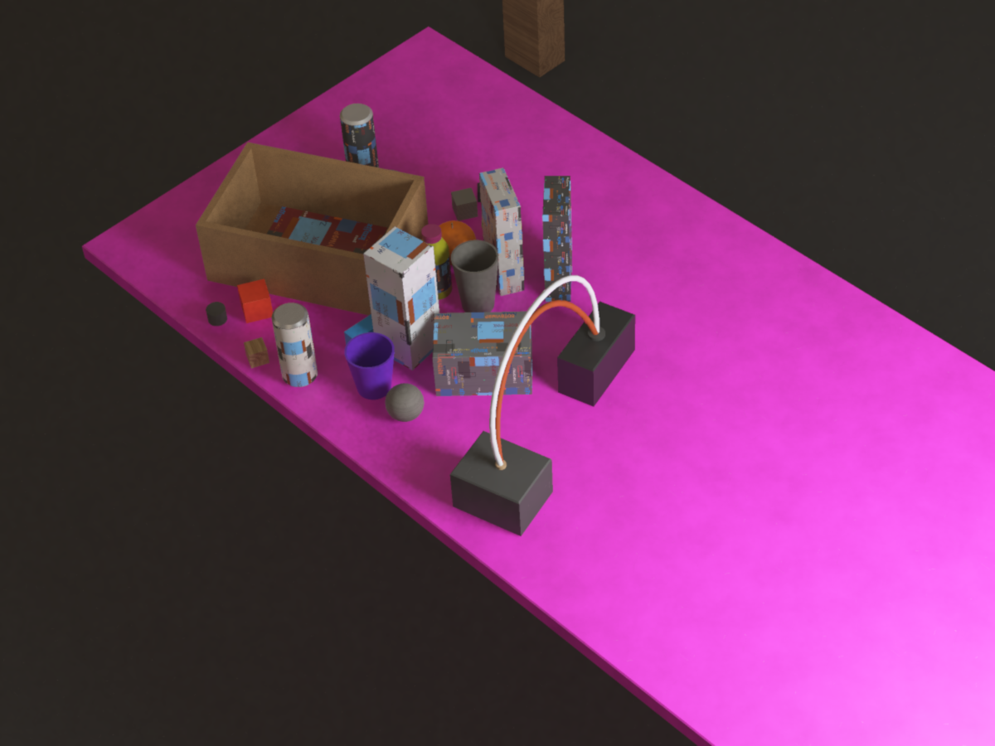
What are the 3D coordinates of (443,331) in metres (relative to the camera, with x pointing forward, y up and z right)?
(2.908, 0.060, -0.080)

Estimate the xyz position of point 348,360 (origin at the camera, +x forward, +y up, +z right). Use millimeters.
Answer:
(2885, 19, -217)

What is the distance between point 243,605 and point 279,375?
0.854 m

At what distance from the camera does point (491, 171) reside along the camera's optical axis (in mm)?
3000

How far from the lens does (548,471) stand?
2.755 meters

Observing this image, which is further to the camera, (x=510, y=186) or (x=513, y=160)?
(x=513, y=160)

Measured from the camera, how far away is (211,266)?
10.154ft

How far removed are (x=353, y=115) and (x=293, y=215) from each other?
0.188 metres

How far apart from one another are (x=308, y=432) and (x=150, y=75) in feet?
6.854

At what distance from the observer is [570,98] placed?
4.649 metres

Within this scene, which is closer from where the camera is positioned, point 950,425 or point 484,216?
point 950,425

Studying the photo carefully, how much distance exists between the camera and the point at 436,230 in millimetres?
2996

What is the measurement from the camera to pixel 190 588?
12.245 feet

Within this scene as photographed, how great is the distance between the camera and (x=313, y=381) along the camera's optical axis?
9.718ft

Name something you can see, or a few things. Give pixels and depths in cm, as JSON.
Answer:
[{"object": "ball", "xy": [404, 402], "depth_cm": 286.5}, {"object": "can", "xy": [359, 135], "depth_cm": 317.8}]

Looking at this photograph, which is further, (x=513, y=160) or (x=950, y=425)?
(x=513, y=160)

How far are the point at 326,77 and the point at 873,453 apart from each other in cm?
228.7

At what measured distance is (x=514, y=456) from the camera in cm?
275.3
